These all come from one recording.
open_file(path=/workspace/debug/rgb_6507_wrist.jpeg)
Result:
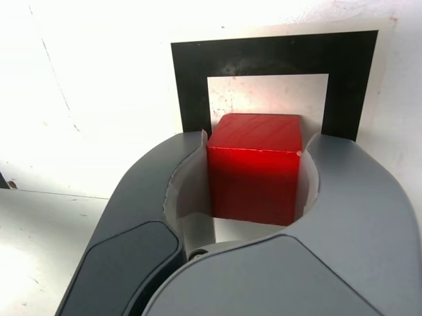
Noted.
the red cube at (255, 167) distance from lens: 114 mm.
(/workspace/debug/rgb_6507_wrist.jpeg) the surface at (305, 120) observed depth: 146 mm.
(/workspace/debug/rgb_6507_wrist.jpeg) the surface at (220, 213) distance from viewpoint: 129 mm.
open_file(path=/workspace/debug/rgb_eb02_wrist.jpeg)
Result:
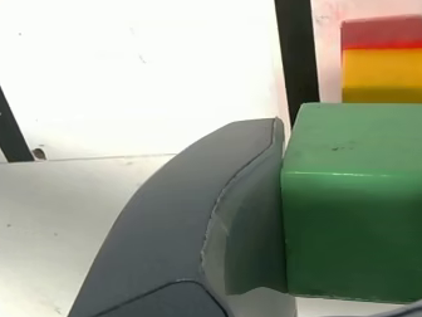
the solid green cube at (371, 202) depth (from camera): 101 mm.
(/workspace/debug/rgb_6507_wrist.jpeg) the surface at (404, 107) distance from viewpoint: 133 mm.
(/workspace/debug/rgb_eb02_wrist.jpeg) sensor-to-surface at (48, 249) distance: 376 mm.
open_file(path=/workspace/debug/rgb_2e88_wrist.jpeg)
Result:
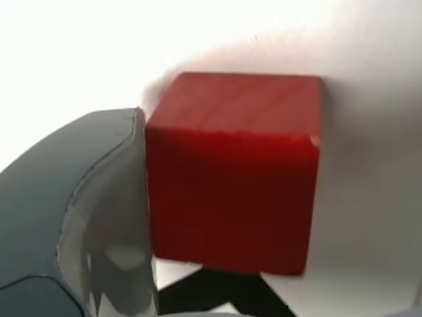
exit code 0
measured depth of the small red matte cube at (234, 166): 115 mm.
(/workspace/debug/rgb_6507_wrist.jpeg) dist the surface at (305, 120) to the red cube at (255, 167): 52 mm.
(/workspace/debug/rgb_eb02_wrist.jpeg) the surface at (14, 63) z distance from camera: 300 mm.
